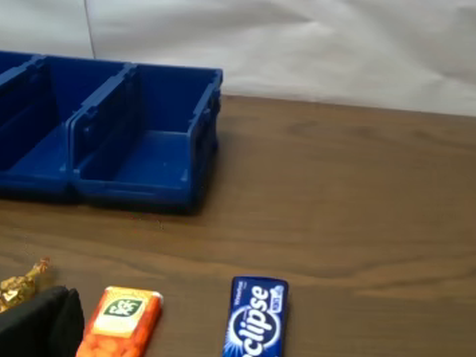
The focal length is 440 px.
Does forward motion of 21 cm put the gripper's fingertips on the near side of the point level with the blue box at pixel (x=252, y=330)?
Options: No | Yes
No
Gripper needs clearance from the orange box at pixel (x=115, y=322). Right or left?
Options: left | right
right
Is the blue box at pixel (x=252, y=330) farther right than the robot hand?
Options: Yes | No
No
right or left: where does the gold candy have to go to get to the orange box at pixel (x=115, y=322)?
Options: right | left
right
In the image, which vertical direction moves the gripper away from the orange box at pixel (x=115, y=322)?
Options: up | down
up
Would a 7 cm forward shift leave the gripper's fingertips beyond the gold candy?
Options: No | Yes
No
